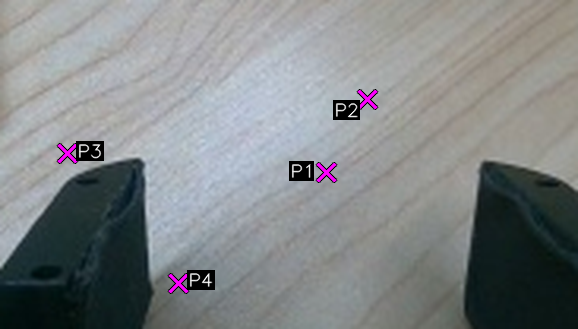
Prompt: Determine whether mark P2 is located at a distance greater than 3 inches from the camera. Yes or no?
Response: yes

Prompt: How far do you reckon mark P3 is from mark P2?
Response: 2.1 inches

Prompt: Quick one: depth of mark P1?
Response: 4.7 inches

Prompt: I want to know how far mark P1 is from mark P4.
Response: 1.3 inches

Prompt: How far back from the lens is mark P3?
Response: 4.7 inches

